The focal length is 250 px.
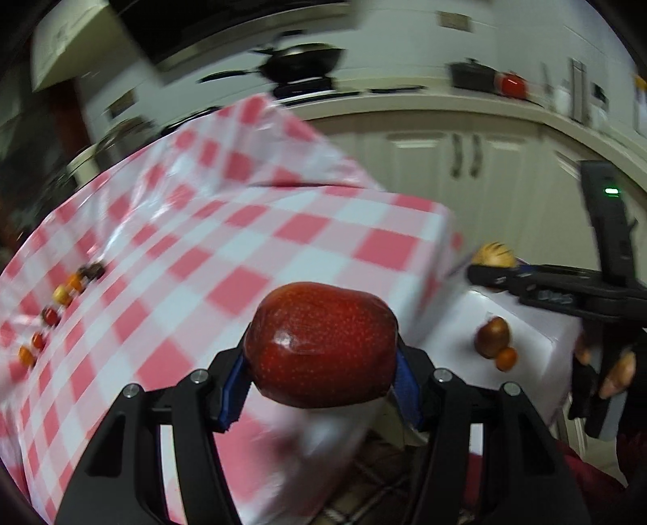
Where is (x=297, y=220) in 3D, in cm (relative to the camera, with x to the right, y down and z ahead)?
(-3.2, -5.8, 31.7)

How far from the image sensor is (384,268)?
0.747 feet

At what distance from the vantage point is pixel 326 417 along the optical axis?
5.45 inches

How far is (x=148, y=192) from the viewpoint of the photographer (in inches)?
17.33

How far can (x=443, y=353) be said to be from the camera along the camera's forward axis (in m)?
0.367

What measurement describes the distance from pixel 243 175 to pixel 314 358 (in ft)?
1.397

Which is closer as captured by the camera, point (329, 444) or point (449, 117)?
point (329, 444)

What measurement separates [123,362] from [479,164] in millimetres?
840

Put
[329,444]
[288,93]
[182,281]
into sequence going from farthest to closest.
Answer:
[288,93], [182,281], [329,444]

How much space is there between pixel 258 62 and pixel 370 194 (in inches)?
38.26

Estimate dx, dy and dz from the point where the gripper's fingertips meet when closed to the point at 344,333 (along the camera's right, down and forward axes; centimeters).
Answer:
(0.8, -1.1, -4.7)

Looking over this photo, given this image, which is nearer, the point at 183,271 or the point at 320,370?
the point at 320,370

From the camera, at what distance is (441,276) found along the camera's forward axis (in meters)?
0.280

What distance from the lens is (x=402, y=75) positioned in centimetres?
81.8

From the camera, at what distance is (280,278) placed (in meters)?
0.241

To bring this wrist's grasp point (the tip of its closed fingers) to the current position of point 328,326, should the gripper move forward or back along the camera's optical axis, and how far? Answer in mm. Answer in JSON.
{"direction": "back", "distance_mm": 46}

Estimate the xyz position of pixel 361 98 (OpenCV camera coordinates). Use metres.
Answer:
(0.086, -0.370, 0.458)

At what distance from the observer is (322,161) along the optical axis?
0.357 m

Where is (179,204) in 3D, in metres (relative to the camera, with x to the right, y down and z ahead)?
(-0.296, -0.127, 0.444)

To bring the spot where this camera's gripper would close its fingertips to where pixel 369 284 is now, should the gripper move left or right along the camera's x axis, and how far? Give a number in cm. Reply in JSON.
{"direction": "right", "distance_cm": 4.2}

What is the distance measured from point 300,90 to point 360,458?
862mm

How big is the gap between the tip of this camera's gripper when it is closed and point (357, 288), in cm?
9.1

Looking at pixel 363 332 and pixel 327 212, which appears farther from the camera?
pixel 327 212

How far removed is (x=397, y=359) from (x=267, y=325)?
2.09 inches

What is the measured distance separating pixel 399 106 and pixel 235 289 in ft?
1.706

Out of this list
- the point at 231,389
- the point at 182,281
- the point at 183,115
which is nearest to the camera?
the point at 231,389

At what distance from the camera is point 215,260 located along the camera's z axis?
0.938 ft
